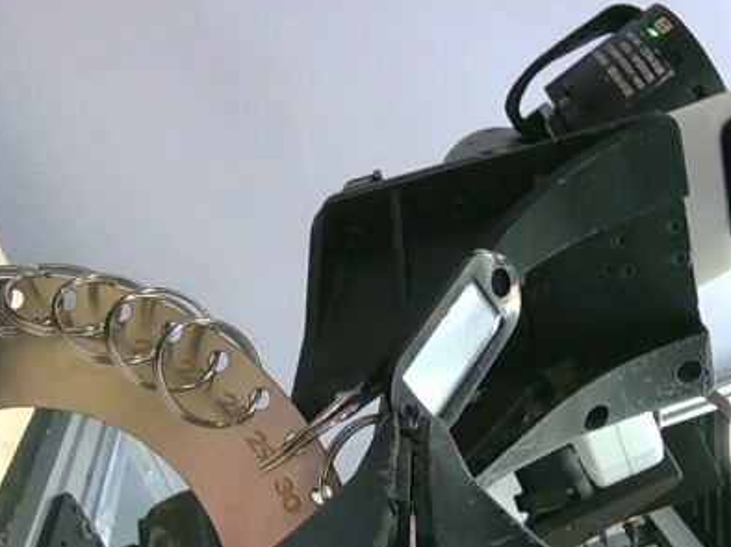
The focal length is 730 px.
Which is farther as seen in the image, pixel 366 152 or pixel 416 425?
pixel 366 152

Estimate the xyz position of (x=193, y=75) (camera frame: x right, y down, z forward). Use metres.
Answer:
(-0.153, -0.176, 0.677)

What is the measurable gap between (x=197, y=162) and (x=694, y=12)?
512 millimetres

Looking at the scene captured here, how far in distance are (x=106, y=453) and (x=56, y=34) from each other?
375 mm

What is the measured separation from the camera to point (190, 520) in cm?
46.3

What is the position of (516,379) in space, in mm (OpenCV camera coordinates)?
(44, 31, 208)

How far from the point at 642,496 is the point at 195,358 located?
415 mm

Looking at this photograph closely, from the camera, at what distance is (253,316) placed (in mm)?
771

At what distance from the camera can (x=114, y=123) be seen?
0.68m

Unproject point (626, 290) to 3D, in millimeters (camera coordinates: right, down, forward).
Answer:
(78, 5, 213)

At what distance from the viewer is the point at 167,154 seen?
69.8cm

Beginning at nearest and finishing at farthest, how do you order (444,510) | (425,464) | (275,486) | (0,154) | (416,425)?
(444,510), (425,464), (416,425), (275,486), (0,154)

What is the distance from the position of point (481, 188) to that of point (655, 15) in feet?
0.42

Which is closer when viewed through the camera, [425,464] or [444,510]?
[444,510]

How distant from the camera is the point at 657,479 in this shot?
1.583 ft

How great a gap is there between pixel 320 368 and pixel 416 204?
0.193ft

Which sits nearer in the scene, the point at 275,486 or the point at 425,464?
the point at 425,464

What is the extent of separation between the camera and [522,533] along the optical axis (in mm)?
83

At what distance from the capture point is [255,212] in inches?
28.77

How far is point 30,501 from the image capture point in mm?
534

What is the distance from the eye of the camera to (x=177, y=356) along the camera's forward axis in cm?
17.1

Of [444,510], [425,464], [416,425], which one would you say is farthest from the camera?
[416,425]
